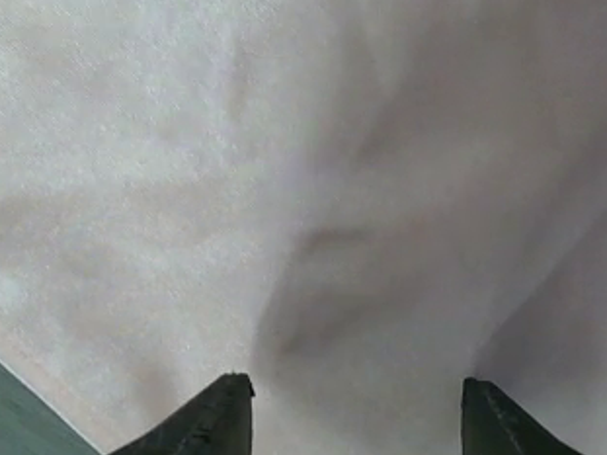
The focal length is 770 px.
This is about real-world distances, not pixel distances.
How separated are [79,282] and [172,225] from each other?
2.7cm

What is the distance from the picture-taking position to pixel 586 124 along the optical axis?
128mm

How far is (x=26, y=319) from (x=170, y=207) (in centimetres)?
4.8

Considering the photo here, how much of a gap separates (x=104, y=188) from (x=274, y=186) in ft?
0.118

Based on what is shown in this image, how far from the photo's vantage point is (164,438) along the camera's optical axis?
0.351 ft

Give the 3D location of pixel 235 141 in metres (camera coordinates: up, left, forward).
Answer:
(0.016, 0.013, 0.148)

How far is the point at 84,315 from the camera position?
0.170 metres

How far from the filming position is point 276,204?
14.9cm

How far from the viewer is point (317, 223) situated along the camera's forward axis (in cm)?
14.8

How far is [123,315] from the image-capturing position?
167 millimetres

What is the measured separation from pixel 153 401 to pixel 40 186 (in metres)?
0.052

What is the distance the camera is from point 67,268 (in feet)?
0.549

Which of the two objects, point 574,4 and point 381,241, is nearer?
point 574,4

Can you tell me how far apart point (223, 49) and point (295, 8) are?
16 mm

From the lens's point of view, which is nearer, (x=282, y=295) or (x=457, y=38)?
(x=457, y=38)

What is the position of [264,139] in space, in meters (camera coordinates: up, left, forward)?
(0.016, 0.007, 0.146)

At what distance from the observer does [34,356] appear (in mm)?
178

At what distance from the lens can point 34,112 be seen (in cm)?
15.8

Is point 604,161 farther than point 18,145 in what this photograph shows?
No

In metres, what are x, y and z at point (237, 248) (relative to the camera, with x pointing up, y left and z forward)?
(-0.005, 0.013, 0.154)
